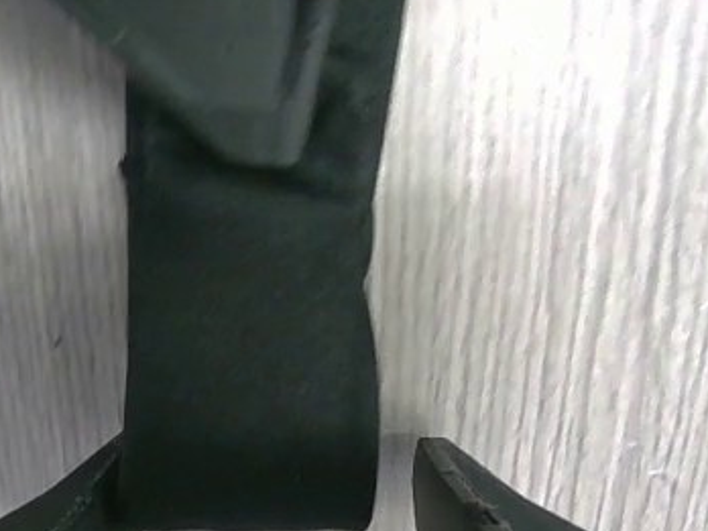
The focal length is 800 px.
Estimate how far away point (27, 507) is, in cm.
10.6
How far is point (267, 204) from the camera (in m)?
0.124
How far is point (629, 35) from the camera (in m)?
0.130
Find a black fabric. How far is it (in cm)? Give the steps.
Position in the image: (251, 420)
Edge pixels: (129, 181), (371, 201)
Size in pixels = √((371 − 129)² + (201 − 181)²) = 243 px
Real size ≈ 3.8 cm
Depth = focal length × real size / size in pixels = 800 × 3.8 / 243 = 12.5 cm
